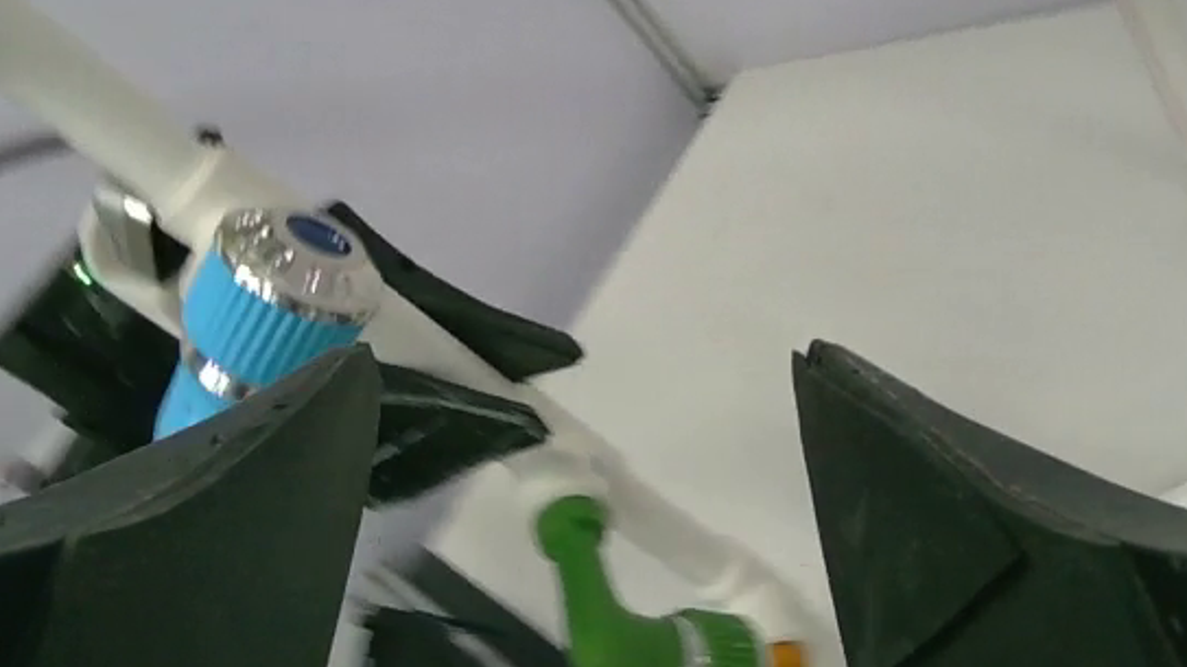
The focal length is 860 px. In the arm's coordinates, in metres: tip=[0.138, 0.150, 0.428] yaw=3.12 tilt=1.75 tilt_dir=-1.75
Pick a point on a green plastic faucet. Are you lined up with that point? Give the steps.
Green plastic faucet: pixel (689, 665)
Spot straight below the gripper: below the image
Gap right in the image ≈ -0.086 m
Gap up in the image ≈ 0.032 m
Image right, in the arm's axes = (cos(yaw), sin(yaw)) = (cos(3.12), sin(3.12)) = (-1.000, 0.022)
Image up, in the arm's axes = (-sin(yaw), cos(yaw)) = (-0.022, -1.000)
Move = gap right · image right + gap up · image up = -0.086 · (-1.000, 0.022) + 0.032 · (-0.022, -1.000) = (0.085, -0.034) m
New position = tip + move = (0.138, 0.150) + (0.085, -0.034) = (0.223, 0.116) m
Distance to move = √(0.085² + (-0.034)²) = 0.092 m
Lined up (within 0.02 m)? 0.092 ≥ 0.02, so no
